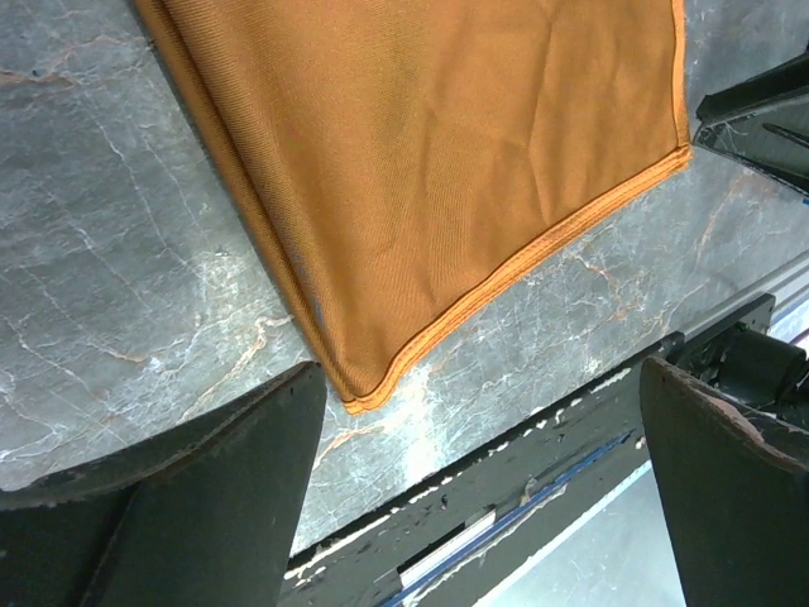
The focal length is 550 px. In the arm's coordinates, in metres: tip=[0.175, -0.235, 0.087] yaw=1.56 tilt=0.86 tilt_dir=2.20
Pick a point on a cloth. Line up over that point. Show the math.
Cloth: at (431, 132)
Where the gripper would land: (338, 295)
Offset right in the image ~ 0.046 m
Offset up in the image ~ 0.055 m
Image right, in the arm's axes = (cos(yaw), sin(yaw)) = (cos(1.56), sin(1.56)) = (0.011, 1.000)
Image up, in the arm's axes = (-sin(yaw), cos(yaw)) = (-1.000, 0.011)
Move = offset right * image right + offset up * image up = 0.046 * (0.011, 1.000) + 0.055 * (-1.000, 0.011) = (-0.054, 0.047) m
Goal = tip + move = (0.175, -0.235) + (-0.054, 0.047) = (0.121, -0.188) m
Distance to move = sqrt((-0.054)**2 + 0.047**2) = 0.072 m
Lined up before the move (within 0.02 m)? 0.072 >= 0.02, so no
